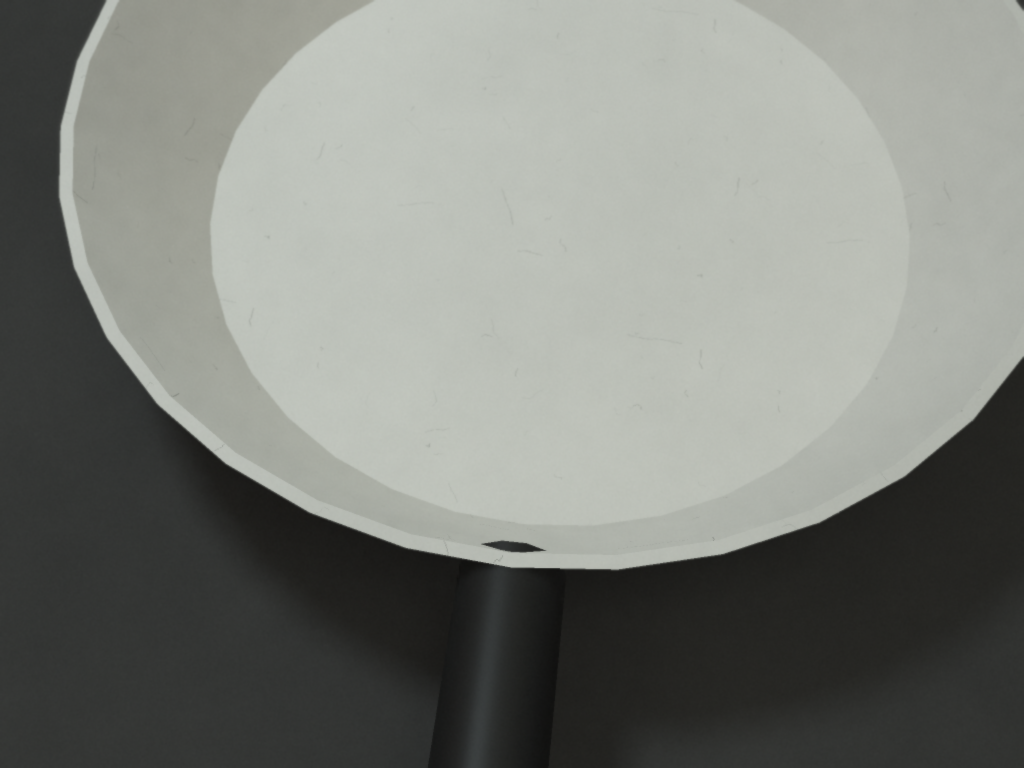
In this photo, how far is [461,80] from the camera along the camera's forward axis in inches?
14.51

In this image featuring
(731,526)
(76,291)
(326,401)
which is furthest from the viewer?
(76,291)

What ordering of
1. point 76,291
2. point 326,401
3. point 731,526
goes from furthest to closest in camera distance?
point 76,291 > point 326,401 > point 731,526

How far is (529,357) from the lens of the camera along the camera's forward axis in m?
0.32

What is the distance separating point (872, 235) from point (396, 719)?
175 mm

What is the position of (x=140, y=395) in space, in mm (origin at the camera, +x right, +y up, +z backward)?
(-93, -3, -322)

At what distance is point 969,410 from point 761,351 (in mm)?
65

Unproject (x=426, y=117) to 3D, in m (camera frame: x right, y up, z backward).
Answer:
(-0.024, 0.075, -0.362)

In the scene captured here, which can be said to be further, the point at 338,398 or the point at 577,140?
the point at 577,140

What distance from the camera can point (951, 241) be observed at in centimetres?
32.5

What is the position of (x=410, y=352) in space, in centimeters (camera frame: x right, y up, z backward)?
(-2.5, 0.8, -32.4)

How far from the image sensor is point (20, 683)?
286 mm

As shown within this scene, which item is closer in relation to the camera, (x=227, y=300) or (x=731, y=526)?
(x=731, y=526)

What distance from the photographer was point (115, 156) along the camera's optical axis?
0.32 m

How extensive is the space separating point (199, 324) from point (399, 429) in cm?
5.5

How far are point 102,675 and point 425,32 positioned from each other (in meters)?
0.20

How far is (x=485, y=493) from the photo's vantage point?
1.000 feet

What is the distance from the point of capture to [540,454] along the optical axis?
0.31 meters

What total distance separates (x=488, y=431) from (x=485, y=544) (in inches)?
2.33

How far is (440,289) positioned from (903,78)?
140mm

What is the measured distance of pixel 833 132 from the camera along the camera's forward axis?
359 mm

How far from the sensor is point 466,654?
242mm
